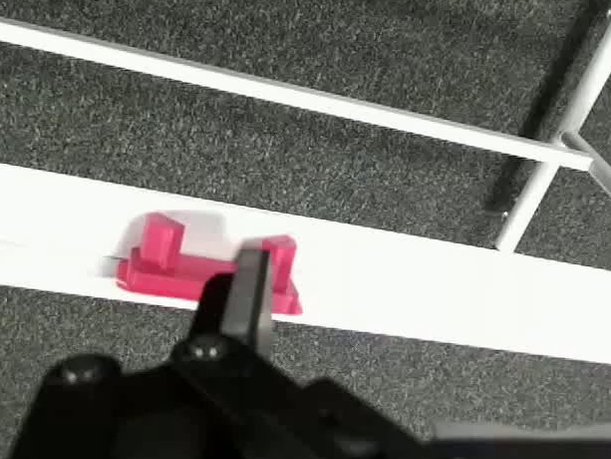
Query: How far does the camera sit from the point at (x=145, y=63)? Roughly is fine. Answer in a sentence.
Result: The depth is 38 inches.
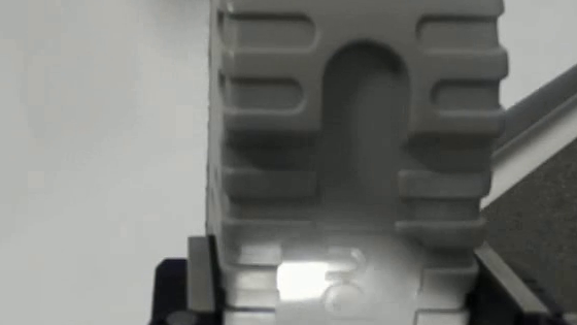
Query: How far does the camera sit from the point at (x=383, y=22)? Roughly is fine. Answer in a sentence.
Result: The depth is 5 inches.
